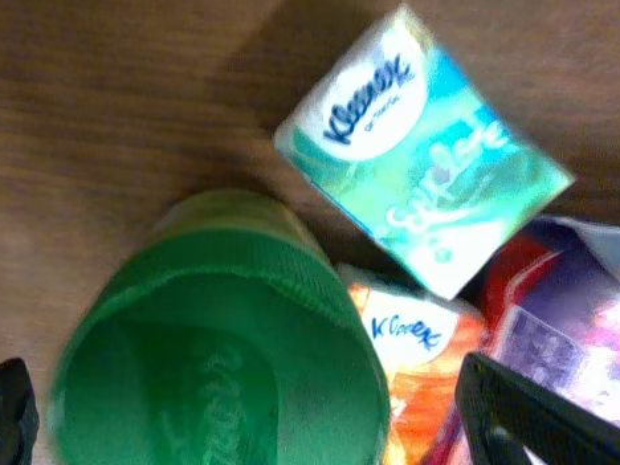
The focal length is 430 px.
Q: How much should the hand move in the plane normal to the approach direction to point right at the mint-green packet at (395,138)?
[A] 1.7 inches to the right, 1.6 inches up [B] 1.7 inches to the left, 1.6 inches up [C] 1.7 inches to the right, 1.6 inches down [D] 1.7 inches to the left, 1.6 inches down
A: A
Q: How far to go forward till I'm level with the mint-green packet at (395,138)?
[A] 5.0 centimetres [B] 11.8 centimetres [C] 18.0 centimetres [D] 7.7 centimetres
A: A
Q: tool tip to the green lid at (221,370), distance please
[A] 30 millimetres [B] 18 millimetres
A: B
